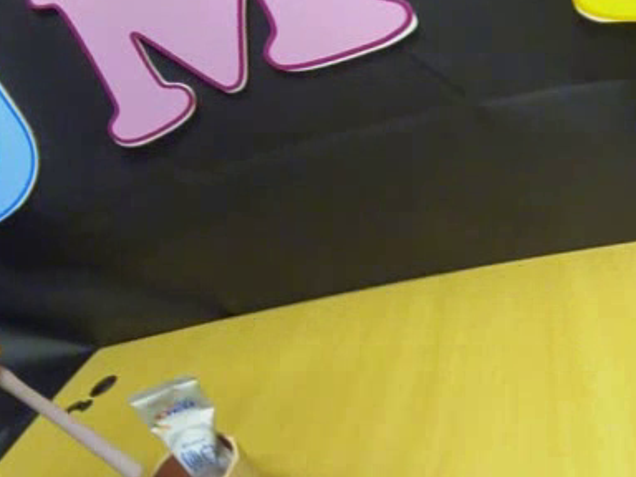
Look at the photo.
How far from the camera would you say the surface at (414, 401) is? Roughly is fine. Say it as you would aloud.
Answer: four hundred twenty-six millimetres
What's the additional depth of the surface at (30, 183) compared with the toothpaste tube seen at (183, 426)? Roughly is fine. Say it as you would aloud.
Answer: three hundred fifty-five millimetres
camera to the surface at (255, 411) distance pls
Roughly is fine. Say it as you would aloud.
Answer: five hundred fourteen millimetres
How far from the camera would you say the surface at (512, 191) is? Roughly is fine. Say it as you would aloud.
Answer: five hundred fifty-eight millimetres
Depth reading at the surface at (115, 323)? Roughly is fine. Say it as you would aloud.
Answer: eight hundred twenty-eight millimetres
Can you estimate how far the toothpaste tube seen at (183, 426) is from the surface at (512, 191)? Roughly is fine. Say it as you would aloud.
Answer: four hundred thirty-four millimetres
